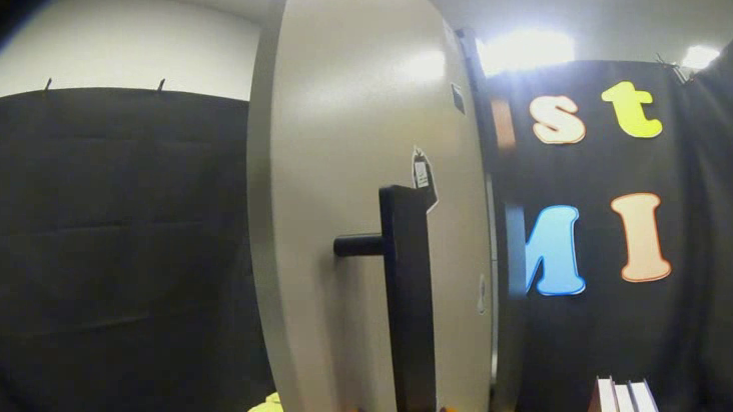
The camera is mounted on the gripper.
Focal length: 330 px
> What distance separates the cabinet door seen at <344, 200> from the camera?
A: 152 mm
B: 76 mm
A: 152 mm
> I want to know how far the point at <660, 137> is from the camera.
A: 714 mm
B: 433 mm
A: 714 mm
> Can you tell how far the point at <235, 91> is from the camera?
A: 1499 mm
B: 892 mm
A: 1499 mm
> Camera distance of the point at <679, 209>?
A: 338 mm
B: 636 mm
B: 636 mm
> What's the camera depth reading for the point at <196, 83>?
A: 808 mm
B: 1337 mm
B: 1337 mm
